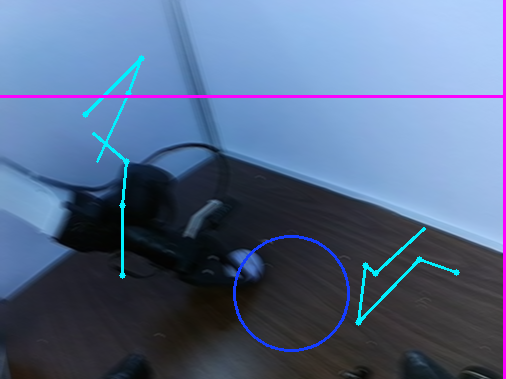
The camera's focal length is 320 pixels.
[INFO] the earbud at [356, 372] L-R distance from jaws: 0.10 metres right
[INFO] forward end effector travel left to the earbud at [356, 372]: 0.16 metres
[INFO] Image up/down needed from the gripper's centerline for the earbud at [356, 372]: Down
